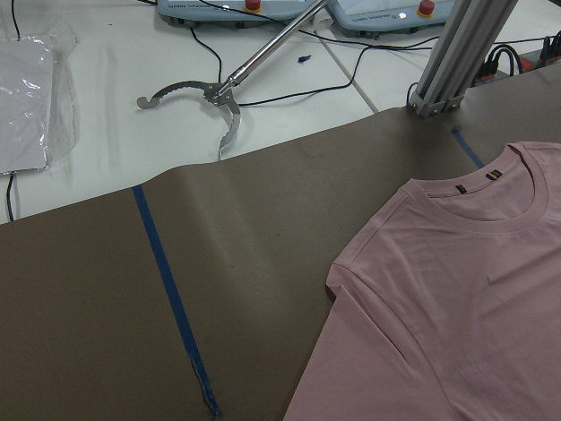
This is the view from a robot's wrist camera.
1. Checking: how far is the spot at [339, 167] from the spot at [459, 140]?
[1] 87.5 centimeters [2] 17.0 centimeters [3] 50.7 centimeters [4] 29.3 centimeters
2
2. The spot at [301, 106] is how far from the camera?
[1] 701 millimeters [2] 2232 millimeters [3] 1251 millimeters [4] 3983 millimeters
1
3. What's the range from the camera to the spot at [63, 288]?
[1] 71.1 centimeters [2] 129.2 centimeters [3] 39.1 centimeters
3
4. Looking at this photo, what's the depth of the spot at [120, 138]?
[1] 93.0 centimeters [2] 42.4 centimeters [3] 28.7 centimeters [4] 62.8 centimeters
4
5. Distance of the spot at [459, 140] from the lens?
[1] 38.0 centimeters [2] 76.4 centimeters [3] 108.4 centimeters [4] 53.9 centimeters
4
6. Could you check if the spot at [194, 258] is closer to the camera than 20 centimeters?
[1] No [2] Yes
1
